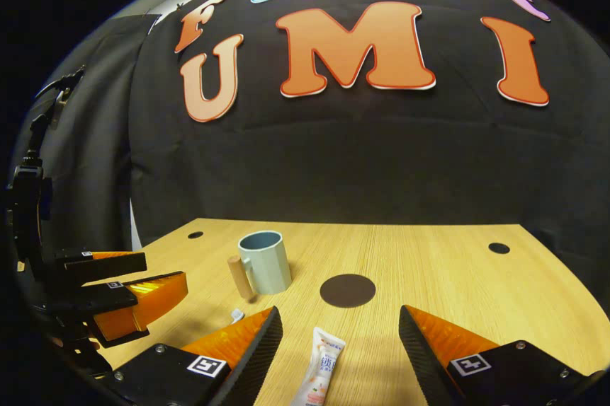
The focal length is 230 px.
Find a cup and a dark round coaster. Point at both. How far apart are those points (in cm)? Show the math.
Cup: at (258, 265), depth: about 32.4 cm
Dark round coaster: at (346, 290), depth: about 34.9 cm
Gap in the image plane: about 14.4 cm
Depth gap = 34.9 - 32.4 = 2.5 cm
Total distance = sqrt(gap in the image plane^2 + depth gap^2) = sqrt(14.4^2 + 2.5^2) = 14.6 cm
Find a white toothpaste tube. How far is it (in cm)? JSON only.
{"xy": [327, 346], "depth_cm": 23.0}
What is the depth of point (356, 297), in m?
0.33
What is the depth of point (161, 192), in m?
0.69
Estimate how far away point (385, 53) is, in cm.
37.2
